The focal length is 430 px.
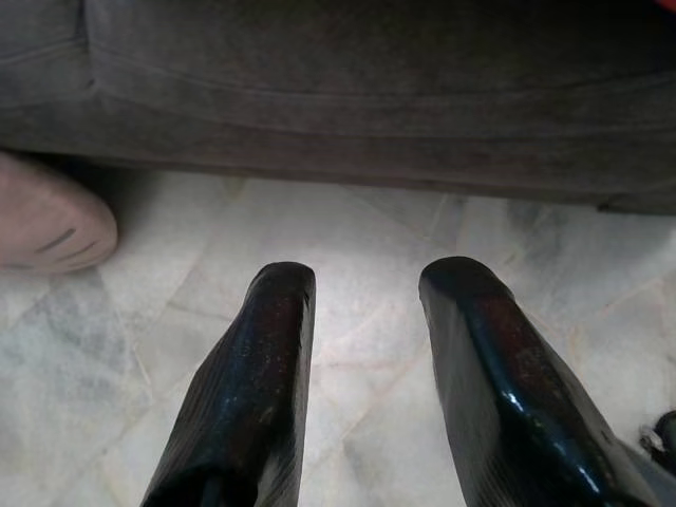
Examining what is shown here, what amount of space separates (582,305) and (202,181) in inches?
26.33

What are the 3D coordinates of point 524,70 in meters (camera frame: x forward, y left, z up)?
(0.279, -0.120, 0.119)

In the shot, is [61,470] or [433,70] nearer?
[433,70]

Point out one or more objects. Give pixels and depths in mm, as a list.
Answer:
- pink cushion (49, 217): 614 mm

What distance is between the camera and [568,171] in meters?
0.353

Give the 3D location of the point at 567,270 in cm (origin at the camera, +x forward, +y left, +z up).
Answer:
(63.0, -33.4, -2.8)

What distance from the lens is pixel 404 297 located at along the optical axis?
2.202 feet

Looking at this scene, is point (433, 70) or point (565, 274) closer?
point (433, 70)

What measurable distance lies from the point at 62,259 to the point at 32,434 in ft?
1.180

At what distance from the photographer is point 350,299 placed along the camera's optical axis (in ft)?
2.261

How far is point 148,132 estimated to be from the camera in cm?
42.2

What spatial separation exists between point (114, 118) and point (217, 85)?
0.135 metres

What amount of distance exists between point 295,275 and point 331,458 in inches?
25.82

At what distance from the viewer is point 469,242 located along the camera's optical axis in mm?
663

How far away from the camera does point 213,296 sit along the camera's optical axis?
74.9cm

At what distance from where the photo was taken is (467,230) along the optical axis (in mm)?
666

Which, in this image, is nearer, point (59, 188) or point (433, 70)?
point (433, 70)

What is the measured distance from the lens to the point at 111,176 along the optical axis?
83.9cm
